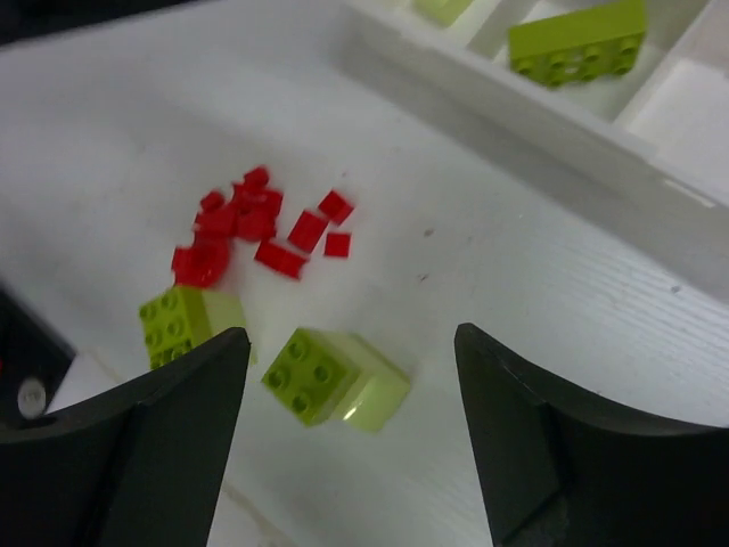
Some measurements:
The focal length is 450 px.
A robot computes the horizontal offset from the green lego at column 586, row 45 to the green brick at column 186, row 316 in image pixels, with x increasing rightward. Is that offset positive or negative?
Answer:
negative
If the green brick at column 186, row 316 were moved halfway toward the green lego at column 586, row 45, would it then be right of the green lego at column 586, row 45 in the camera's view?
Answer:
no
A scan reads the image's pixels row by row starting from the bottom. Which does it reach first, the green brick at column 186, row 316 or the green lego at column 586, row 45?
Answer:
the green brick
